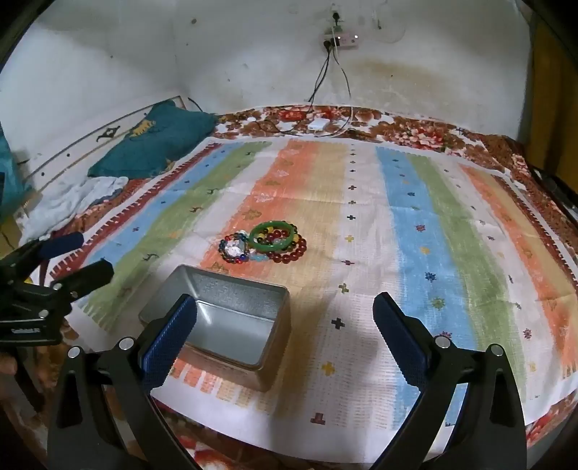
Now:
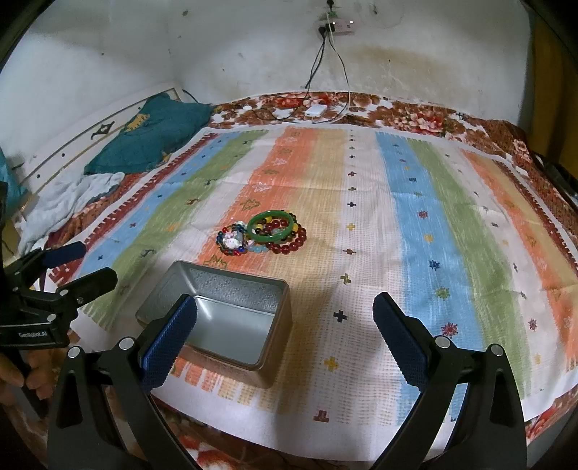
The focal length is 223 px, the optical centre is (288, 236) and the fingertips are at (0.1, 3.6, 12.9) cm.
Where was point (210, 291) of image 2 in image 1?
[212, 296]
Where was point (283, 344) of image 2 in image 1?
[281, 349]
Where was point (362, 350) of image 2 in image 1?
[358, 355]
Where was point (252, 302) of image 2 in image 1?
[251, 308]
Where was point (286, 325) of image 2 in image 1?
[285, 330]
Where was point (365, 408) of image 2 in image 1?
[361, 412]
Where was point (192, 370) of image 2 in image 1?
[191, 372]
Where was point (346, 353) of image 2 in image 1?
[343, 358]
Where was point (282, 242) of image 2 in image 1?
[282, 251]
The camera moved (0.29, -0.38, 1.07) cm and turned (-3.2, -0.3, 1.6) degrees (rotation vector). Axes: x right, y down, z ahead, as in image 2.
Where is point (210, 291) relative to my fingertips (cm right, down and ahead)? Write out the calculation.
Match in image 1: (212, 296)
Lens distortion: small
Corrected for the turn = (212, 296) rotated by (3.2, 0.3, -1.6) degrees = (216, 285)
Disparity in x = 216 - 210 = 6 px, too small to triangulate
Depth by eye: about 26.2 cm
Right of the camera: about -9.7 cm
Down from the camera: about 6.9 cm
From the fingertips = (right, down, depth) - fingertips = (-9.7, 6.9, 26.2) - (0.1, 3.6, 12.9) = (-9.8, 3.3, 13.3) cm
Is that point where the fingertips would close? no
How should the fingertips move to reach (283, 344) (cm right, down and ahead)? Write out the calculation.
Match in image 1: (281, 349)
Lens distortion: too large to triangulate
Depth by eye: about 20.7 cm
Right of the camera: about -0.5 cm
Down from the camera: about 10.9 cm
From the fingertips = (right, down, depth) - fingertips = (-0.5, 10.9, 20.7) - (0.1, 3.6, 12.9) = (-0.6, 7.3, 7.8) cm
Is that point where the fingertips would close? no
